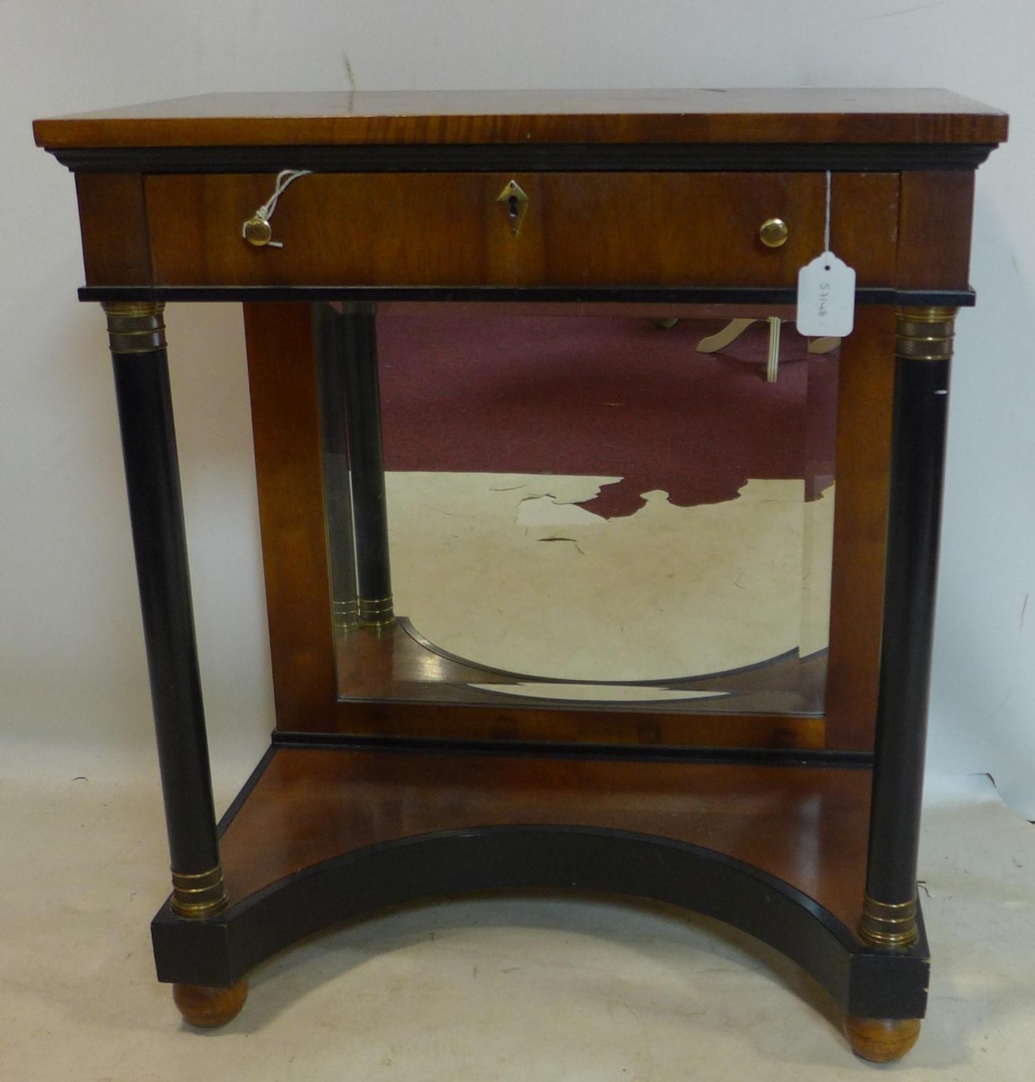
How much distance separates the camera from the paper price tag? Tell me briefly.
About 1.61 m.

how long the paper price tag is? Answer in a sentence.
It's about 0.06 m long.

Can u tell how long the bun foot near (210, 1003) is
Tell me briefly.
Looks like 0.06 m.

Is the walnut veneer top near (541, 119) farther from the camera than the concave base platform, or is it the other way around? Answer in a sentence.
The concave base platform is deeper.

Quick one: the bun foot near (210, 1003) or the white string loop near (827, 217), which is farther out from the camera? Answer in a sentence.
I think the bun foot.

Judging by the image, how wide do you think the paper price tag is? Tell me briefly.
0.04 m, roughly.

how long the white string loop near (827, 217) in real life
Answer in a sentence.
It's 0.06 m long.

